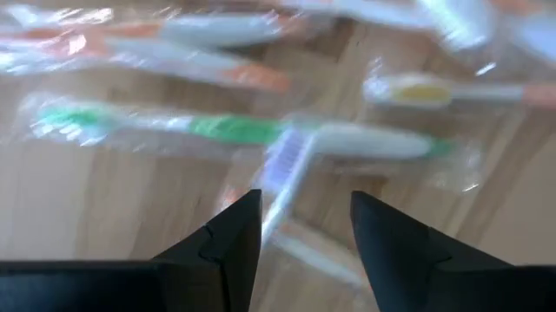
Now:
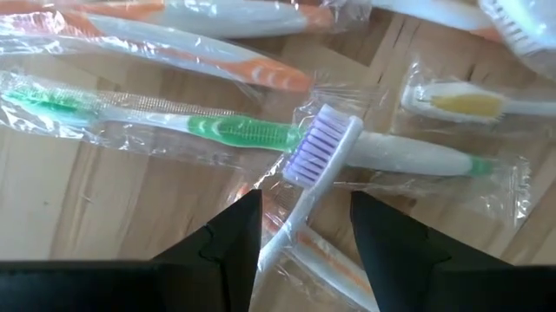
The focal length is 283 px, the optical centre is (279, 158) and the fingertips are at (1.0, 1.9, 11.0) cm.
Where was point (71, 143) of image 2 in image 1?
[88, 149]
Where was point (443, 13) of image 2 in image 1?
[396, 18]
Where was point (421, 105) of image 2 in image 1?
[384, 95]
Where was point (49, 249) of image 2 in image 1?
[75, 240]
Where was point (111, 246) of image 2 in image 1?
[128, 234]
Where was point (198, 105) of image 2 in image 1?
[196, 109]
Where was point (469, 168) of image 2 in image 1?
[428, 150]
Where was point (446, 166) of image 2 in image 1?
[408, 150]
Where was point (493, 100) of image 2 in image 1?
[440, 89]
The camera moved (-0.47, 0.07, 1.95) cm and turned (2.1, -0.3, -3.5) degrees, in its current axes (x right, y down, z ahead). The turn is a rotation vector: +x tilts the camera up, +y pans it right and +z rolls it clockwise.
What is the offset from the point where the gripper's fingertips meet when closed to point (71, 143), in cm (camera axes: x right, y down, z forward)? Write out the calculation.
In image 1: (88, 149)
Lens distortion: small
Corrected for the turn = (88, 149) rotated by (-2.1, 0.3, 3.5) degrees = (91, 148)
Shift in x = 91 - 71 = 20 px
Pixels from centre = 91 - 279 = -188 px
Depth = (focal length * move right - pixels from centre * move ahead) / shift = (283 * (-0.47) - (-188) * 1.95) / 20 = (-133.01 - (-366.6)) / 20 = 233.59 / 20 = 11.7 cm
Right of the camera ≈ -8.8 cm
Down from the camera ≈ -0.6 cm
From the fingertips = (right, down, depth) - fingertips = (-8.8, -0.6, 11.7) - (1.0, 1.9, 11.0) = (-9.8, -2.5, 0.7) cm
If I closed now, would that point be between the fingertips? no
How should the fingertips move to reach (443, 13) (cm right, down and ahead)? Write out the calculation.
In image 1: (396, 18)
Lens distortion: small
Corrected for the turn = (396, 18) rotated by (-2.1, 0.3, 3.5) degrees = (404, 38)
Shift in x = 404 - 443 = -39 px
Pixels from centre = 404 - 279 = 125 px
Depth = (focal length * move right - pixels from centre * move ahead) / shift = (283 * (-0.47) - 125 * 1.95) / (-39) = (-133.01 - 243.75) / (-39) = -376.76 / (-39) = 9.7 cm
Right of the camera ≈ 5.7 cm
Down from the camera ≈ -5.1 cm
From the fingertips = (right, down, depth) - fingertips = (5.7, -5.1, 9.7) - (1.0, 1.9, 11.0) = (4.7, -7.0, -1.3) cm
If I closed now, would that point be between the fingertips? no
